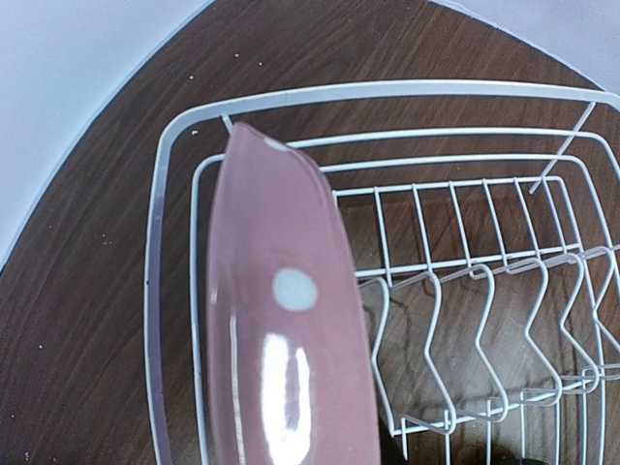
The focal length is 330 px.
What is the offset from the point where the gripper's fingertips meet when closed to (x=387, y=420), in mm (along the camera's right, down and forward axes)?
(48, 74, 112)

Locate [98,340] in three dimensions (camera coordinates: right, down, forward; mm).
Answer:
(-202, 90, 244)

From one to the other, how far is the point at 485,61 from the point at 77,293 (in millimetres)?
499

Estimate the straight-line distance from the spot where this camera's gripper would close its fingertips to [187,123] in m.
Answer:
0.152

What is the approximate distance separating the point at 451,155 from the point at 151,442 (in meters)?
0.359

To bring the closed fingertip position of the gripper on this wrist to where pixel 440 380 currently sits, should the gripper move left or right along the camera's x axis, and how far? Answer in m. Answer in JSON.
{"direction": "right", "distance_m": 0.086}

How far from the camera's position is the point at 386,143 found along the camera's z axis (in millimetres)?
272

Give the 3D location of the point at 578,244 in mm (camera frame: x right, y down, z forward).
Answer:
(229, 2, 225)

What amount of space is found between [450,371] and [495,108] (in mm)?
252

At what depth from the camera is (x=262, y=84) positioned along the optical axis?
306 millimetres

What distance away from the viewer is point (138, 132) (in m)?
0.307

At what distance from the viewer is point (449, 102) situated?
0.922 feet

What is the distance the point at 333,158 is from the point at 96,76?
0.335 m

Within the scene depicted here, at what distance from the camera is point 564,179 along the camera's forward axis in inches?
9.82

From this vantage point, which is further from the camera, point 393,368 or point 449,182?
point 449,182

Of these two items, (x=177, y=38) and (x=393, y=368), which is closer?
(x=393, y=368)

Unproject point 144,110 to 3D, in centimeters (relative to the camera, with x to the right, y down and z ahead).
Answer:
(-19.8, -15.1, 31.6)

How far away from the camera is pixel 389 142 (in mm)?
272

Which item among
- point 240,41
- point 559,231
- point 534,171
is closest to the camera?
point 559,231

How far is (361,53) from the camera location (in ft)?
1.013

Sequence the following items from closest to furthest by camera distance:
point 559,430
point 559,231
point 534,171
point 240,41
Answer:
point 559,430
point 559,231
point 534,171
point 240,41

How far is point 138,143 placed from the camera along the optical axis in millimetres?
302

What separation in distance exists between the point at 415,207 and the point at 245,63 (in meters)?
0.243

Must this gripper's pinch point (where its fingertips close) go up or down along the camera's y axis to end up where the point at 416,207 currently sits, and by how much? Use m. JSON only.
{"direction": "up", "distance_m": 0.081}

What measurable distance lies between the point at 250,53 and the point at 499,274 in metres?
0.340

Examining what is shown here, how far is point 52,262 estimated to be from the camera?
273 mm

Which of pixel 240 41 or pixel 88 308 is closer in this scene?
pixel 88 308
